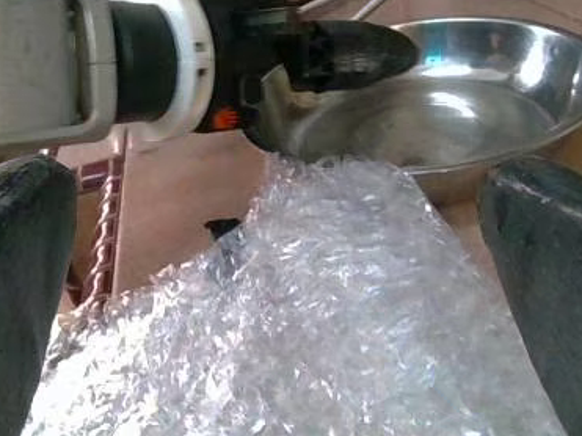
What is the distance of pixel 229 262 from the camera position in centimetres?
19.7

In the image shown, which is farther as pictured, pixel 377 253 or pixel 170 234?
pixel 170 234

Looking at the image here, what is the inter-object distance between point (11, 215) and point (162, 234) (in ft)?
0.722

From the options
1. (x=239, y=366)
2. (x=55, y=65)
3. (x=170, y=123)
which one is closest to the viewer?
(x=239, y=366)

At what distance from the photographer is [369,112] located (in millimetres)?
329

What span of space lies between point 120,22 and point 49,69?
0.108 feet

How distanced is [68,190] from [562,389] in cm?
7.1

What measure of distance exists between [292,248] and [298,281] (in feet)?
0.052

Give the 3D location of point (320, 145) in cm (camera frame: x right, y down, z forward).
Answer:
(1.4, -3.6, 30.8)

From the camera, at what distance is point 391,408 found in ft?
0.409

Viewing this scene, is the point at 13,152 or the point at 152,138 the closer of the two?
the point at 13,152

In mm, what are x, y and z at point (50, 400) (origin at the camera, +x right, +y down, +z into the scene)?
(-68, 51, 179)

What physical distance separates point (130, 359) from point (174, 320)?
16 millimetres

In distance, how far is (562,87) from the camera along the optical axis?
291 millimetres

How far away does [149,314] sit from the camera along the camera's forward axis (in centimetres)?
19.9

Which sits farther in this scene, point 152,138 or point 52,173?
point 152,138

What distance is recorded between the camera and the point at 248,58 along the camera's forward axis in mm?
258

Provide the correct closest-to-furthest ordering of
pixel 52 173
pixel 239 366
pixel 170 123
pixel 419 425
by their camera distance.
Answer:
pixel 52 173, pixel 419 425, pixel 239 366, pixel 170 123

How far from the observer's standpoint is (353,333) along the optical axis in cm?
14.4

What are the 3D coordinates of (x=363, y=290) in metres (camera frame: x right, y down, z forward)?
(0.017, 0.017, 0.155)

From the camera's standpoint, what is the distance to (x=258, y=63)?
262mm

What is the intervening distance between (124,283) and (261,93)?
100mm

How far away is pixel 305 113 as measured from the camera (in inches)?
12.52
